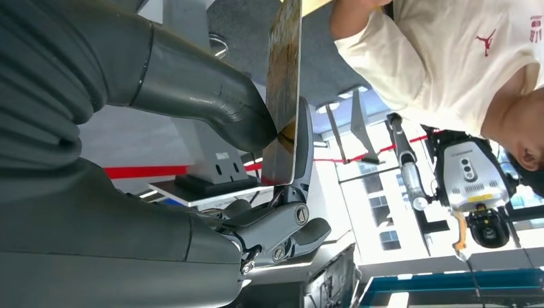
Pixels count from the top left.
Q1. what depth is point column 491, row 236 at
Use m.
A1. approx. 1.641 m

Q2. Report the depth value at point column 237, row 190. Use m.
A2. approx. 1.181 m

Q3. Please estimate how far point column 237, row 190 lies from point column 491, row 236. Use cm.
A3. approx. 151.6 cm

